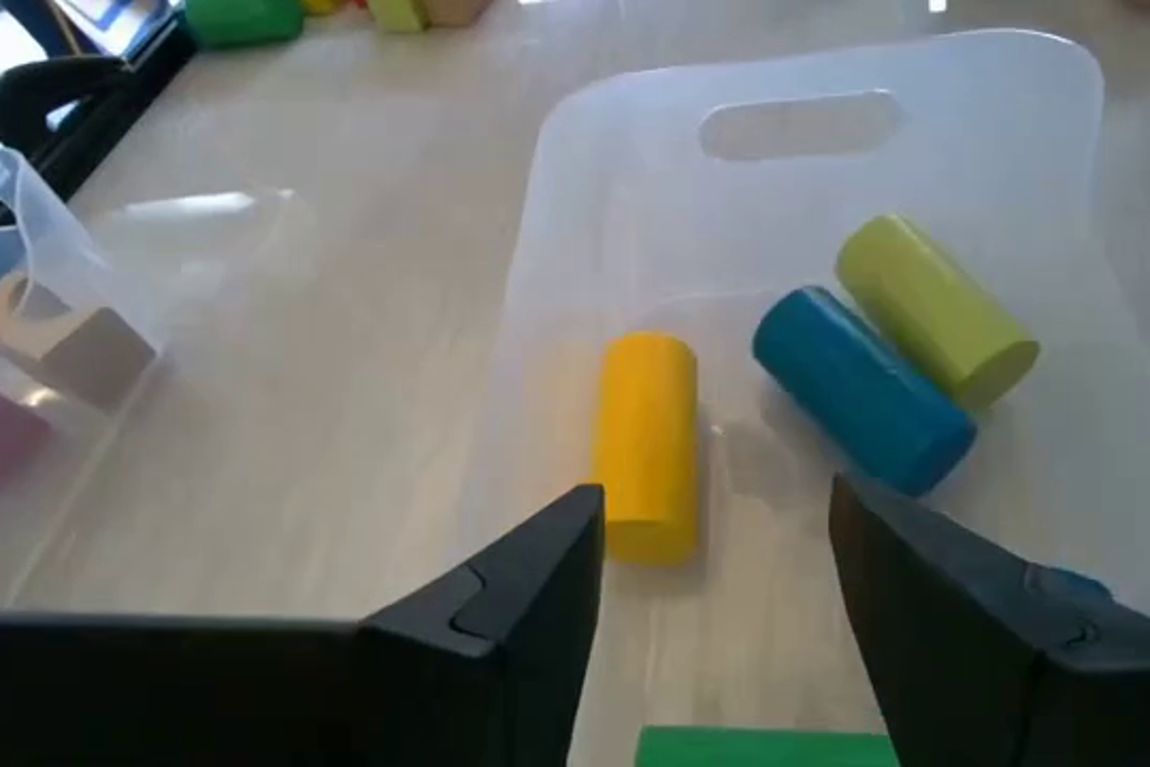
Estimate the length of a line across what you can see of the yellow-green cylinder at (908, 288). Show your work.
True size ≈ 6.4 cm
Opposite edges: (852, 234), (1013, 387)
Size in pixels = √((1013 − 852)² + (387 − 234)²) = 222 px
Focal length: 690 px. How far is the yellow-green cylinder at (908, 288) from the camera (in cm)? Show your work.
Depth = focal length × true size / size in pixels = 690 × 6.4 / 222 = 19.9 cm
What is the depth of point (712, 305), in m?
0.246
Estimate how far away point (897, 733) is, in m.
0.084
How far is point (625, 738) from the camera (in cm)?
17.1
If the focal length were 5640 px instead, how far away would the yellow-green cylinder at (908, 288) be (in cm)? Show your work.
Depth = focal length × true size / size in pixels = 5640 × 6.4 / 222 = 162.6 cm
